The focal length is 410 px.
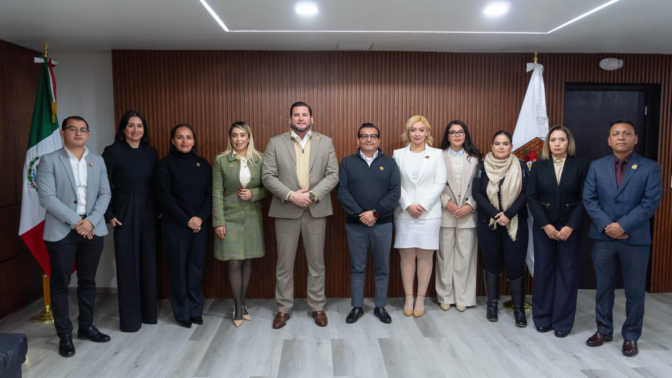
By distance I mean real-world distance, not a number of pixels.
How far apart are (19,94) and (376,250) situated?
3.63 meters

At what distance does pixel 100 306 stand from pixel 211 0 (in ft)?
10.0

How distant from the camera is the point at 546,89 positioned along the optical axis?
4.18 metres

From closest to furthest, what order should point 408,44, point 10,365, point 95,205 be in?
point 10,365 → point 95,205 → point 408,44

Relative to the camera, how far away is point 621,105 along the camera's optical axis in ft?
14.1

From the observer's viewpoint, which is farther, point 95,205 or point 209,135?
point 209,135

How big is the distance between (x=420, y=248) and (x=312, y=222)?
40.9 inches

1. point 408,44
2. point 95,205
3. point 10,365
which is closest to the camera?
point 10,365

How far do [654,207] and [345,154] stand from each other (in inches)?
99.5

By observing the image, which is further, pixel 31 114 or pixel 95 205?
pixel 31 114

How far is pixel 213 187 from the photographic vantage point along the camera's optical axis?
3490 mm

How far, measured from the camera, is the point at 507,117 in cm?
419

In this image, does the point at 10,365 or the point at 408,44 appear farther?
the point at 408,44

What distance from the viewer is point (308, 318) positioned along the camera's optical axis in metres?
3.66

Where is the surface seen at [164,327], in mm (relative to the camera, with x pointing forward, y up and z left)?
(3475, -1179, 1458)

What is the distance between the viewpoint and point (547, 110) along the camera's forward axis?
4.19m

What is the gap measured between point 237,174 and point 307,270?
51.8 inches

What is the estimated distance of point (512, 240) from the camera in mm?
3484

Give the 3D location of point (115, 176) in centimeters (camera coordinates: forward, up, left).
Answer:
(332, 10, 180)

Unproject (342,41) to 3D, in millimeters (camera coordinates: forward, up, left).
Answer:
(3719, 1348, -63)

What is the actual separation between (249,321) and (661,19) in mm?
4107

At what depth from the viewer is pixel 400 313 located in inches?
148

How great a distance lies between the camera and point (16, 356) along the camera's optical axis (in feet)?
7.35
